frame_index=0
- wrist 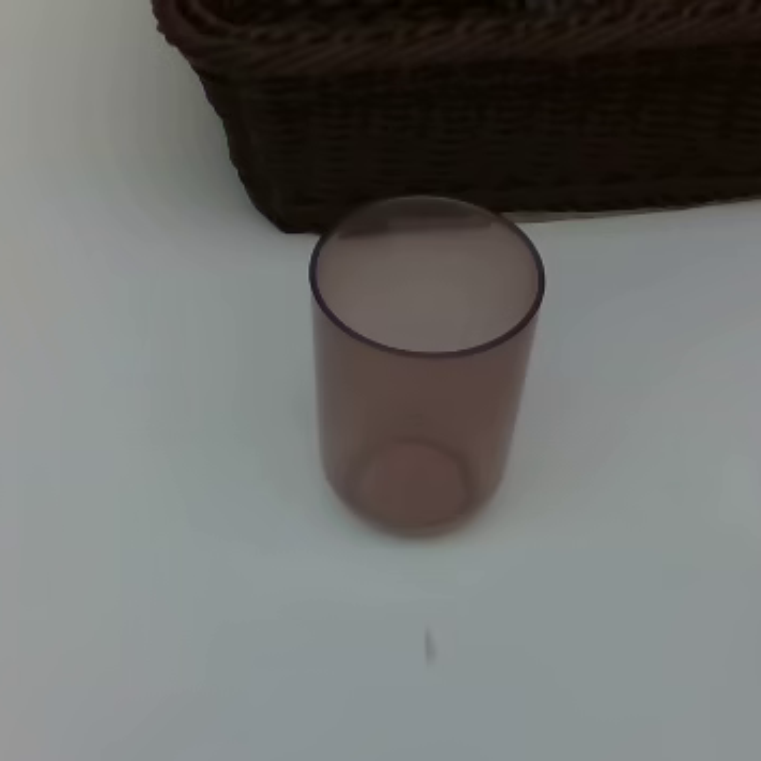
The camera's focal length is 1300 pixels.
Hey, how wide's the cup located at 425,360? 6 cm
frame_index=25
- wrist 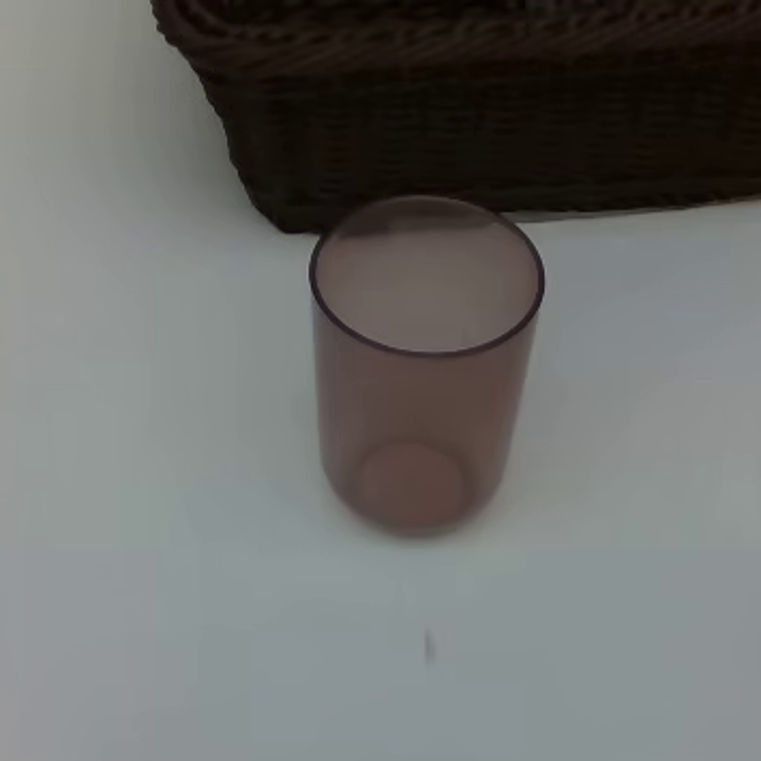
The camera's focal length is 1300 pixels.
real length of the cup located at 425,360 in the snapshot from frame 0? 11 cm
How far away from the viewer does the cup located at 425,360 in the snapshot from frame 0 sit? 35 cm
